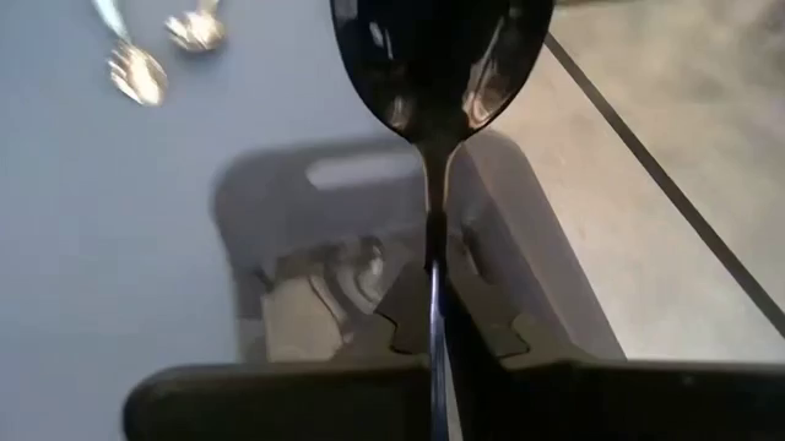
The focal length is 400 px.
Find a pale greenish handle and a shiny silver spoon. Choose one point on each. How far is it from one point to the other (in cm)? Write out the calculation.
Pale greenish handle: pixel (118, 25), depth ≈ 29.4 cm
Shiny silver spoon: pixel (198, 32), depth ≈ 29.6 cm
Gap in the image plane ≈ 5.9 cm
Depth gap = 29.6 - 29.4 = 0.2 cm
Total distance = √(gap in the image plane² + depth gap²) = √(5.9² + 0.2²) = 5.9 cm
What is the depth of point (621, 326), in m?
1.17
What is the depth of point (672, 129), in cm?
159.9
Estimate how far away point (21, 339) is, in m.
0.19
